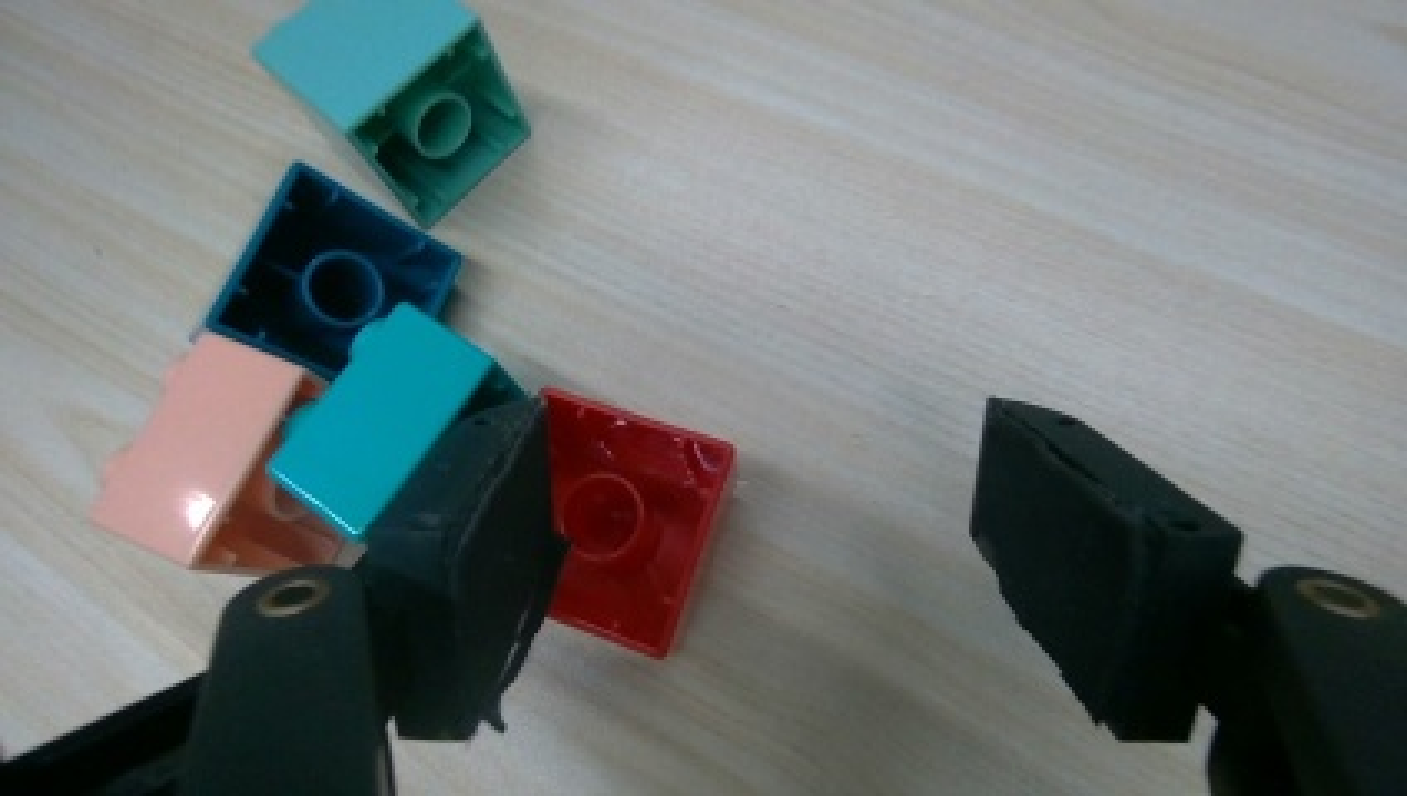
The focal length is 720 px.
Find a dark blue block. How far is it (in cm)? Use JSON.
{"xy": [333, 290], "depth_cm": 12.9}
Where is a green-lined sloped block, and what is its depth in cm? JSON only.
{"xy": [406, 101], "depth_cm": 13.1}
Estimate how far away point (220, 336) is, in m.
0.111
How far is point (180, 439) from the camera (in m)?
0.105
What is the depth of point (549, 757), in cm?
11.5
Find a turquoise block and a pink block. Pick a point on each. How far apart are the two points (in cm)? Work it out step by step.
Turquoise block: pixel (386, 416), depth ≈ 10.3 cm
Pink block: pixel (200, 462), depth ≈ 10.4 cm
Gap across the image ≈ 2.8 cm
Depth gap = 10.4 - 10.3 = 0.1 cm
Total distance = sqrt(gap across the image^2 + depth gap^2) = sqrt(2.8^2 + 0.1^2) = 2.8 cm
